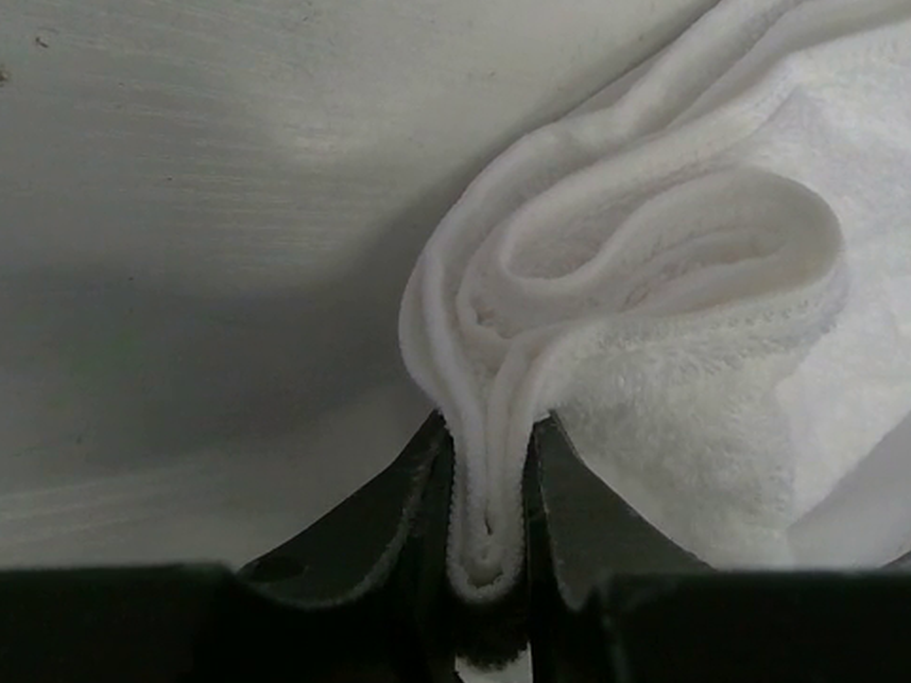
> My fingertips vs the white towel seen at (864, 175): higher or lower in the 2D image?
lower
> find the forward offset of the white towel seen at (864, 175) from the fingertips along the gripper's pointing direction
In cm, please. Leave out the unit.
7.5
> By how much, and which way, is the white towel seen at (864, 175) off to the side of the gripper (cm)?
right by 9.8
